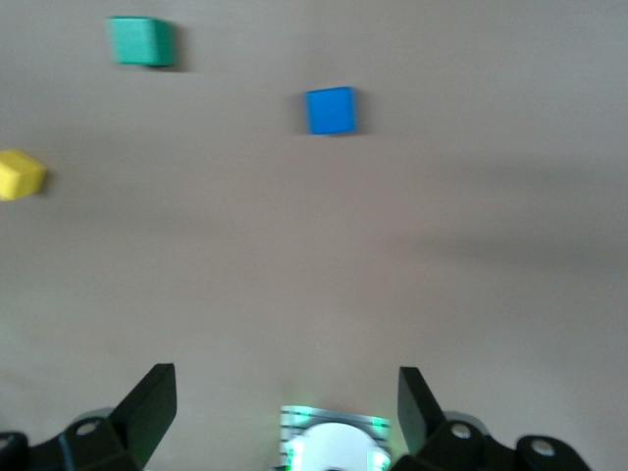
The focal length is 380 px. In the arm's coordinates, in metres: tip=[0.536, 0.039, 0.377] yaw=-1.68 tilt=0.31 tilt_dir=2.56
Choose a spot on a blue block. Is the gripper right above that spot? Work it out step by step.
Blue block: pixel (330, 107)
Spot straight below the gripper: (345, 175)
Offset right in the image ≈ -0.017 m
Offset up in the image ≈ 0.089 m
Image right, in the arm's axes = (cos(yaw), sin(yaw)) = (cos(-1.68), sin(-1.68)) = (-0.109, -0.994)
Image up, in the arm's axes = (-sin(yaw), cos(yaw)) = (0.994, -0.109)
Move = offset right · image right + offset up · image up = -0.017 · (-0.109, -0.994) + 0.089 · (0.994, -0.109) = (0.090, 0.007) m
New position = tip + move = (0.536, 0.039) + (0.090, 0.007) = (0.626, 0.046) m
Distance to move = √(0.090² + 0.007²) = 0.090 m
Lined up (within 0.02 m)? 0.090 ≥ 0.02, so no
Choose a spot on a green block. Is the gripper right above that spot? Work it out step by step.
Green block: pixel (142, 39)
Spot straight below the gripper: (345, 175)
Offset right in the image ≈ -0.227 m
Offset up in the image ≈ 0.162 m
Image right, in the arm's axes = (cos(yaw), sin(yaw)) = (cos(-1.68), sin(-1.68)) = (-0.109, -0.994)
Image up, in the arm's axes = (-sin(yaw), cos(yaw)) = (0.994, -0.109)
Move = offset right · image right + offset up · image up = -0.227 · (-0.109, -0.994) + 0.162 · (0.994, -0.109) = (0.186, 0.208) m
New position = tip + move = (0.536, 0.039) + (0.186, 0.208) = (0.722, 0.247) m
Distance to move = √(0.186² + 0.208²) = 0.279 m
Lined up (within 0.02 m)? 0.279 ≥ 0.02, so no
